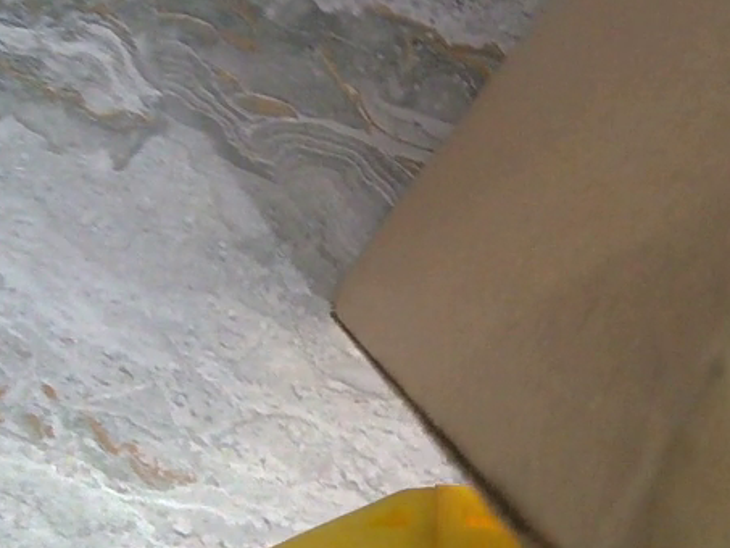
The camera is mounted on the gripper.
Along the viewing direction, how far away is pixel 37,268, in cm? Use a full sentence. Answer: Along the camera's viewing axis, pixel 37,268 is 17.3 cm out.
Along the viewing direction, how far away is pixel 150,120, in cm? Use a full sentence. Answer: Along the camera's viewing axis, pixel 150,120 is 17.5 cm out.
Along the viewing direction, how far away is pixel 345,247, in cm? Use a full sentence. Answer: Along the camera's viewing axis, pixel 345,247 is 18.7 cm out.
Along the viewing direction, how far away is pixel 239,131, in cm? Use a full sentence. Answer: Along the camera's viewing axis, pixel 239,131 is 18.0 cm out.
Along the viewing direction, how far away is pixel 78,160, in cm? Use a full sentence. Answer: Along the camera's viewing axis, pixel 78,160 is 17.3 cm out.
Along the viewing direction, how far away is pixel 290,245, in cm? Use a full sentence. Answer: Along the camera's viewing axis, pixel 290,245 is 18.4 cm out.
